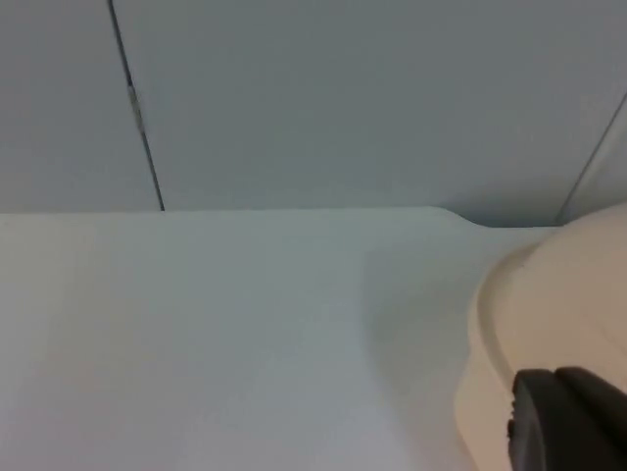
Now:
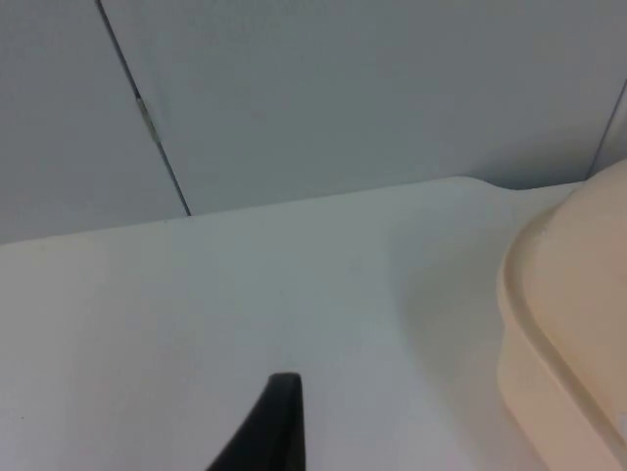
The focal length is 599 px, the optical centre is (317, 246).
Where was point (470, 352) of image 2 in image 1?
[430, 380]
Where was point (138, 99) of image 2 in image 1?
[130, 87]
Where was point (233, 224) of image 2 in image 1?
[207, 225]
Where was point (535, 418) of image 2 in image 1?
[489, 451]
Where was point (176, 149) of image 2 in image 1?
[160, 142]
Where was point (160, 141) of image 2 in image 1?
[145, 132]
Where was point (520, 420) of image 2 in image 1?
[472, 452]
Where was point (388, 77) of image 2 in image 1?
[381, 99]
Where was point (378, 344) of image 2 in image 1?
[340, 362]
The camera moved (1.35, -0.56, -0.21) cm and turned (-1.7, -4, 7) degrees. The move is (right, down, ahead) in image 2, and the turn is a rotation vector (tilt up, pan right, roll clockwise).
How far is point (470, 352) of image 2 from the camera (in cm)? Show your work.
Same point in image 1: (430, 380)
Lens distortion: small
Without the rotation = (430, 380) rotated by (1.7, 4, -7) degrees = (488, 346)
Parallax in x = 488 − 470 = 18 px
Pixels from centre = 488 − 317 = 171 px
Depth = (focal length × move right − pixels from centre × move ahead) / parallax = (599 × 1.35 − 171 × (-0.21)) / 18 = (808.65 − (-35.91)) / 18 = 844.56 / 18 = 46.9 cm
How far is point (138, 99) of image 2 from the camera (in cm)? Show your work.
Same point in image 1: (130, 87)
Lens distortion: small
Without the rotation = (130, 87) rotated by (1.7, 4, -7) degrees = (155, 93)
Parallax in x = 155 − 138 = 17 px
Pixels from centre = 155 − 317 = -162 px
Depth = (focal length × move right − pixels from centre × move ahead) / parallax = (599 × 1.35 − (-162) × (-0.21)) / 17 = (808.65 − 34.02) / 17 = 774.63 / 17 = 45.6 cm
